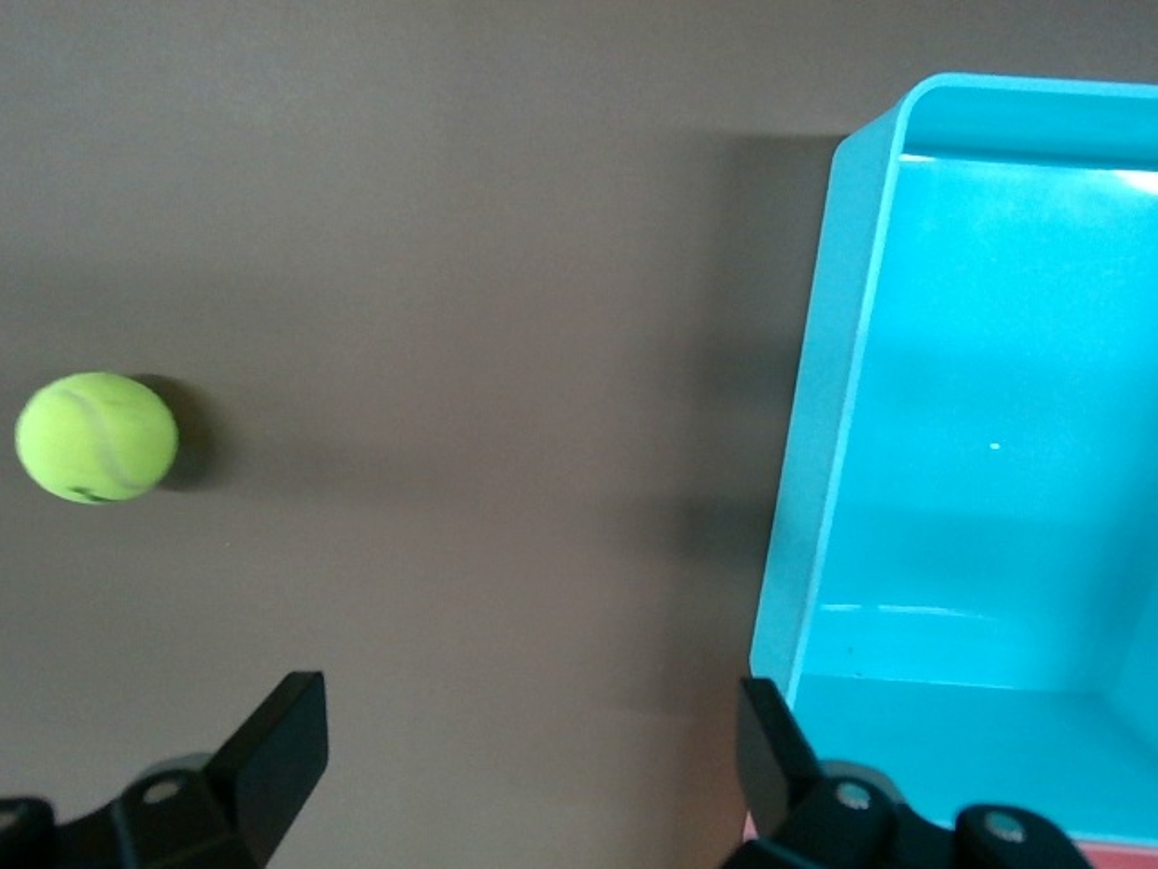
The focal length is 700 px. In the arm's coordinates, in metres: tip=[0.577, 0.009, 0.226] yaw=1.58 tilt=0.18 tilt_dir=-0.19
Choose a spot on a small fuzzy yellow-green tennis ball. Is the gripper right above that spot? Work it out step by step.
Small fuzzy yellow-green tennis ball: pixel (96, 437)
Going straight down, the gripper lands at: (573, 427)
Offset right in the picture ≈ -0.224 m
Offset up in the picture ≈ 0.012 m
Picture right, in the arm's axes = (cos(yaw), sin(yaw)) = (cos(1.58), sin(1.58)) = (-0.009, 1.000)
Picture up, in the arm's axes = (-sin(yaw), cos(yaw)) = (-1.000, -0.009)
Move = offset right × picture right + offset up × picture up = -0.224 × (-0.009, 1.000) + 0.012 × (-1.000, -0.009) = (-0.010, -0.224) m
Goal = tip + move = (0.577, 0.009) + (-0.010, -0.224) = (0.567, -0.215) m
Distance to move = √((-0.010)² + (-0.224)²) = 0.224 m
Lined up (within 0.02 m)? 0.224 ≥ 0.02, so no
